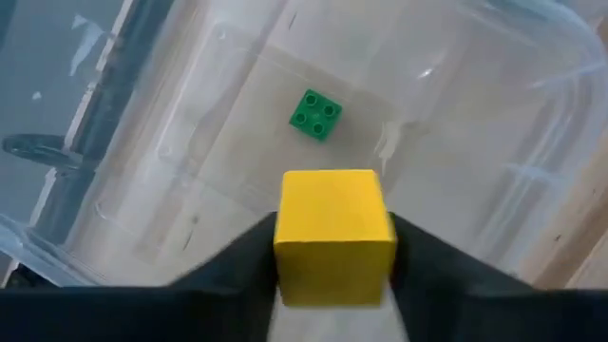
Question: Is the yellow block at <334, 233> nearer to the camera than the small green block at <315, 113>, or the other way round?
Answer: The yellow block, by the look of it.

